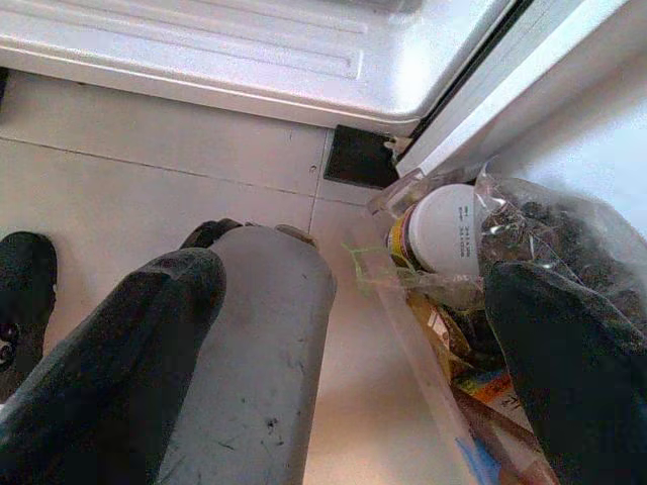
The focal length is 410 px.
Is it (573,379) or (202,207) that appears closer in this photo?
(573,379)

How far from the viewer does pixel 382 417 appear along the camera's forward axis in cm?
52.1

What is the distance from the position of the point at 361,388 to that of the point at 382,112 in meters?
0.338

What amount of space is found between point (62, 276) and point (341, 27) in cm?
44.6

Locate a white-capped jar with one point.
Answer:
(444,232)

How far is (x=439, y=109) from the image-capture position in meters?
0.379

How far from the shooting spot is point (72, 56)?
445mm

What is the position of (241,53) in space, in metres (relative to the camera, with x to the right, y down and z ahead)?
(-0.092, -0.205, 0.451)

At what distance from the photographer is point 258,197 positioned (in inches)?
20.56

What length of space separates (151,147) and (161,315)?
1.663ft

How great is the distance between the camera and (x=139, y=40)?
442 millimetres

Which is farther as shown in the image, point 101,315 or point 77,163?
point 77,163

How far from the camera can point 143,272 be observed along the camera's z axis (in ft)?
0.247

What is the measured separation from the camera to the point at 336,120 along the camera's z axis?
0.491 metres

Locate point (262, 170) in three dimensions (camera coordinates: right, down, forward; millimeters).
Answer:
(-78, -86, 521)

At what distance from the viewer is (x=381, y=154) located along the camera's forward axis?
50.8 centimetres

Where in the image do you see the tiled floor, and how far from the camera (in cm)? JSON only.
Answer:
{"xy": [152, 192], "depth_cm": 52.0}

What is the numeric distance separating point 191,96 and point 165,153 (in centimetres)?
8.0

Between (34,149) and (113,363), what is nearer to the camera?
(113,363)
